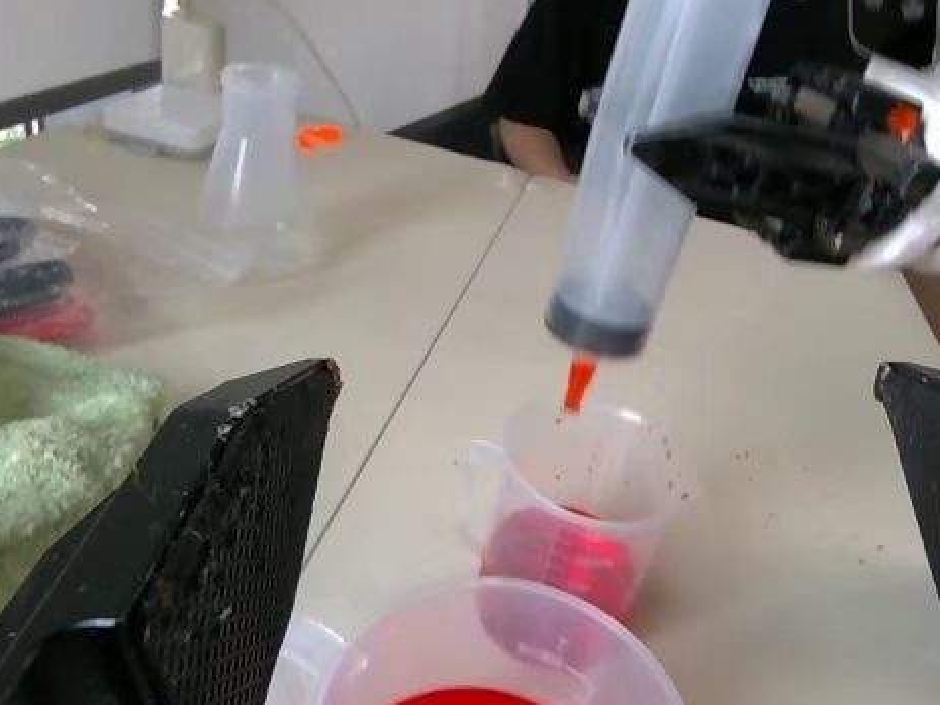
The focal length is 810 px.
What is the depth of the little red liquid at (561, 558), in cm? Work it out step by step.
Physical size ≈ 5.8 cm
Endpoints: (491, 535), (633, 582)
Size in pixels = √((633 − 491)² + (582 − 535)²) = 150 px
Distance from the camera = focal length × physical size / size in pixels = 810 × 5.8 / 150 = 31.3 cm
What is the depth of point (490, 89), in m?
1.14
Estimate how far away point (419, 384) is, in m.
0.48
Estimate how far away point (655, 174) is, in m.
0.24
